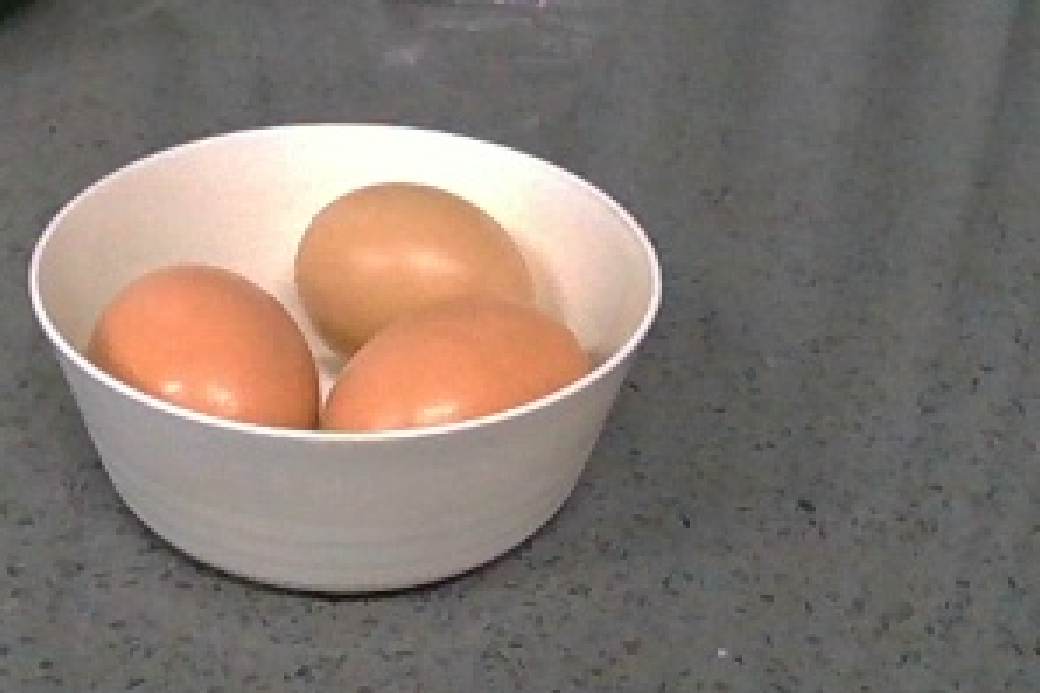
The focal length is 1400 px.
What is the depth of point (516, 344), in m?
0.251
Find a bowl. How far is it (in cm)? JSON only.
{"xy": [285, 509], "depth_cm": 23.5}
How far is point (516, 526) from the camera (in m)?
0.254
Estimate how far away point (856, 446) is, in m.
0.300
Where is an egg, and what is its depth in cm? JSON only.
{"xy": [201, 337], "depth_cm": 25.4}
